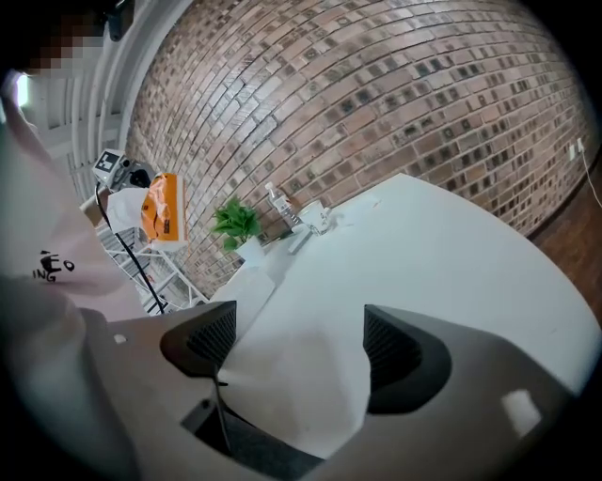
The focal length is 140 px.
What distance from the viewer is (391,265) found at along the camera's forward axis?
0.170 metres

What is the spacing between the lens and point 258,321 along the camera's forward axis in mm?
235

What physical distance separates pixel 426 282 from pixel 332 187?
0.449 meters

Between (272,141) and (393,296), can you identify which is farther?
(272,141)

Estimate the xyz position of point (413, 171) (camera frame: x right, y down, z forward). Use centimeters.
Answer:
(38.5, -22.9, 38.7)

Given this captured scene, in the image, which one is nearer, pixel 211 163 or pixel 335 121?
pixel 335 121

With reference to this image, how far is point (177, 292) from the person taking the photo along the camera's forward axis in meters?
1.329

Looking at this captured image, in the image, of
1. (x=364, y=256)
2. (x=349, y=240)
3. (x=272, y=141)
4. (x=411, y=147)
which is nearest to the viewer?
(x=364, y=256)

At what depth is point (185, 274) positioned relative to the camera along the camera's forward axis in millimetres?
1287

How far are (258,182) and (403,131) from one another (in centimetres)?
56.9

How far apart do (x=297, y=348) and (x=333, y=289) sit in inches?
3.72

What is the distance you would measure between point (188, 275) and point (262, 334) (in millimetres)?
1587

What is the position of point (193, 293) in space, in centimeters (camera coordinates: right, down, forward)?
(-117.6, 60.7, 127.2)

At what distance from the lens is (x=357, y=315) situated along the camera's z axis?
0.479ft

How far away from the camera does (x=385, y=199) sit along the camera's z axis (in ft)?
1.073

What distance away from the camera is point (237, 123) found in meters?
0.450

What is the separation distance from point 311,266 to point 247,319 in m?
0.167

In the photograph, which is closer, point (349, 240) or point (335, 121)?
point (349, 240)

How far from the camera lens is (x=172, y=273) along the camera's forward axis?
3.757ft

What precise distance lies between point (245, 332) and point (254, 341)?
43mm

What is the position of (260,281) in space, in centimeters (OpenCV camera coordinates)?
(-8.2, 8.7, 27.1)

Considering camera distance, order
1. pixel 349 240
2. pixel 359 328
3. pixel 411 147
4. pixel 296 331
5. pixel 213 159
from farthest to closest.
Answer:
pixel 213 159
pixel 411 147
pixel 349 240
pixel 296 331
pixel 359 328

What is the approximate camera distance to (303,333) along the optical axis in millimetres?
166
